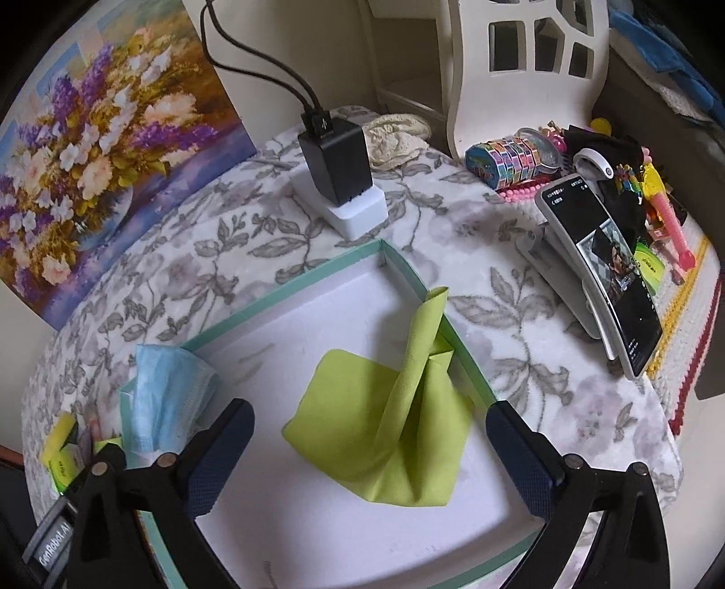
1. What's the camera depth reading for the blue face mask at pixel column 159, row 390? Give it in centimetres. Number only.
16.2
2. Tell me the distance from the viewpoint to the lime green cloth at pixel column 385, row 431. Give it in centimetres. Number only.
14.7
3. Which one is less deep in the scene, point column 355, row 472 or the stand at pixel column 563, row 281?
point column 355, row 472
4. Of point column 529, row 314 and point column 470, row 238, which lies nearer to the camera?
point column 529, row 314
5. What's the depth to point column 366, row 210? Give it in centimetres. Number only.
22.2
